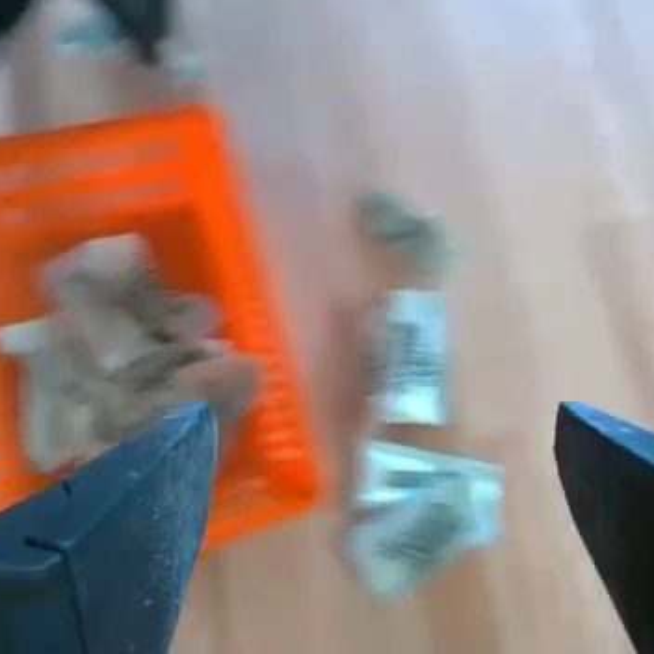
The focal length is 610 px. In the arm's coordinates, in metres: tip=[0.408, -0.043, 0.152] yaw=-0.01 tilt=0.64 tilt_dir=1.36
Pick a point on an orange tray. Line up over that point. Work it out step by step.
Orange tray: pixel (6, 197)
Spot straight below the gripper: (323, 453)
Offset right in the image ~ -0.122 m
Offset up in the image ~ 0.097 m
Image right, in the arm's axes = (cos(yaw), sin(yaw)) = (cos(-0.01), sin(-0.01)) = (1.000, -0.010)
Image up, in the arm's axes = (-sin(yaw), cos(yaw)) = (0.010, 1.000)
Move = offset right * image right + offset up * image up = -0.122 * (1.000, -0.010) + 0.097 * (0.010, 1.000) = (-0.121, 0.098) m
Target = tip + move = (0.408, -0.043) + (-0.121, 0.098) = (0.287, 0.055) m
Distance to move = sqrt((-0.121)**2 + 0.098**2) = 0.156 m
Already lined up (within 0.02 m)? 0.156 >= 0.02, so no
